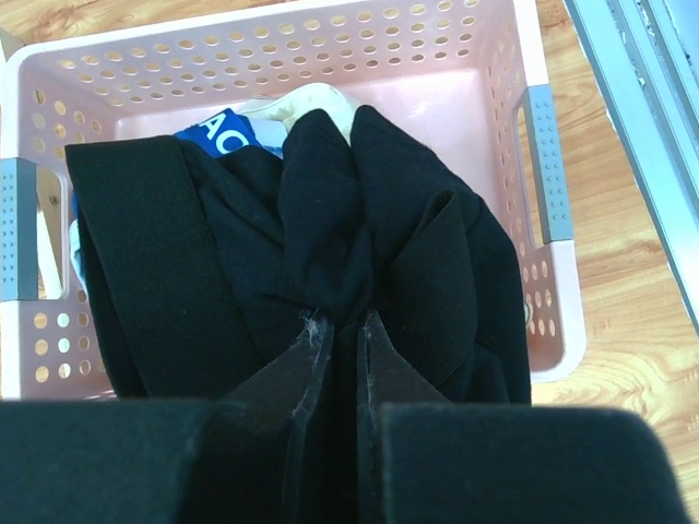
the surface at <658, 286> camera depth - 28.7 cm
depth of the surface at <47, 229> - 27.8 cm
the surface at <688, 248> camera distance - 30.4 cm
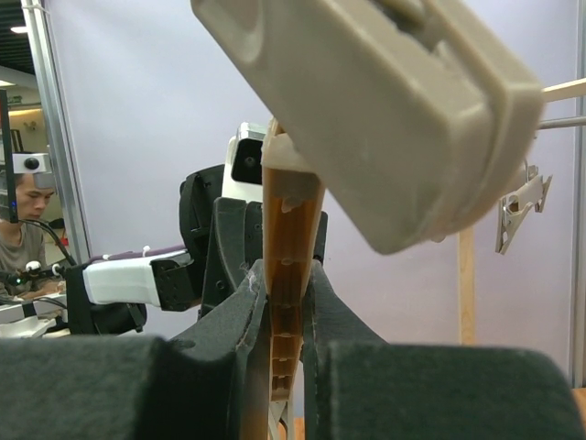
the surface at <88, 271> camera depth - 53.1 cm
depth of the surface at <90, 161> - 79.0 cm
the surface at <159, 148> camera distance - 77.6 cm
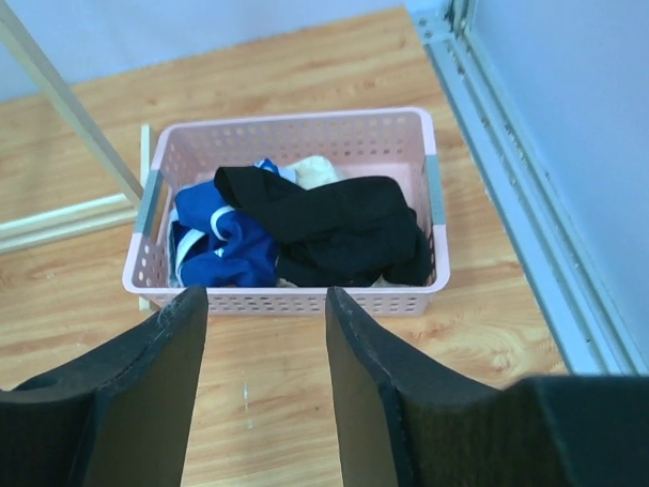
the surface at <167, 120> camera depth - 63.3 cm
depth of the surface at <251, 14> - 66.2 cm
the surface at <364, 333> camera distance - 10.2 cm
